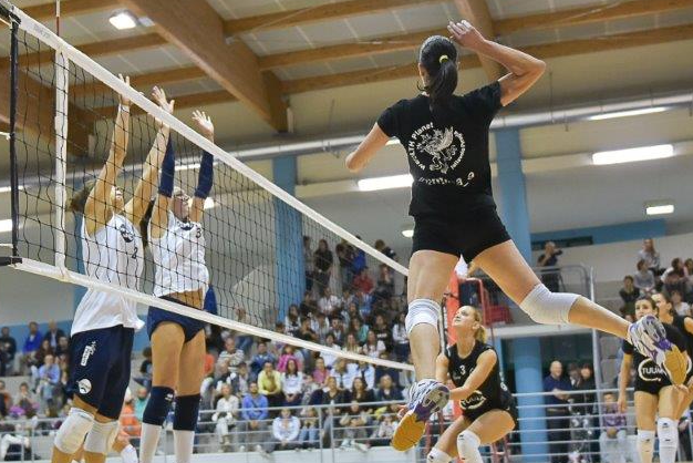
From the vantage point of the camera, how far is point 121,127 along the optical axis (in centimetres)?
606

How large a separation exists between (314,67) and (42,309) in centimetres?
1306

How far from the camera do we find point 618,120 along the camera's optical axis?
2122 cm

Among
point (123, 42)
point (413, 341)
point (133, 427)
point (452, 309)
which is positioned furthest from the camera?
point (123, 42)

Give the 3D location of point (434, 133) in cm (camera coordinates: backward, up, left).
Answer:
(-465, 48, -43)

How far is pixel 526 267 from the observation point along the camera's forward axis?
4.69 m

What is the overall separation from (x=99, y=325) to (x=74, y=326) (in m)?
0.35

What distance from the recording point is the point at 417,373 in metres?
4.51

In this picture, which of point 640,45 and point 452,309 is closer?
point 452,309

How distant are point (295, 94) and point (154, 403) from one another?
52.2 feet

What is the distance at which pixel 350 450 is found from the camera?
685 inches

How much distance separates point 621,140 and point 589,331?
4.39 meters

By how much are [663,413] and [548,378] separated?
10.2 metres

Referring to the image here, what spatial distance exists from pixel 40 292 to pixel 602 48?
18.3 m

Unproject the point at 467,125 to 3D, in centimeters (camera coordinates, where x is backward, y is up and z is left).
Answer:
(-460, 52, -59)

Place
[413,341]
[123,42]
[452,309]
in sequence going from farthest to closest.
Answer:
1. [123,42]
2. [452,309]
3. [413,341]

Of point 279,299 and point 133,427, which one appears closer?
point 133,427

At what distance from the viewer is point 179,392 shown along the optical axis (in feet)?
22.6

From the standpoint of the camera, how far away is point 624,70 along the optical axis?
20352 mm

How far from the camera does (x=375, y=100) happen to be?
70.5ft

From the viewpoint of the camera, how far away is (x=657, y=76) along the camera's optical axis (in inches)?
797

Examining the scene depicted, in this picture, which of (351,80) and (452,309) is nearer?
(452,309)

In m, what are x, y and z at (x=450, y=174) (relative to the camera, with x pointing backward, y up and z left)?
(-4.63, 0.28, -0.51)
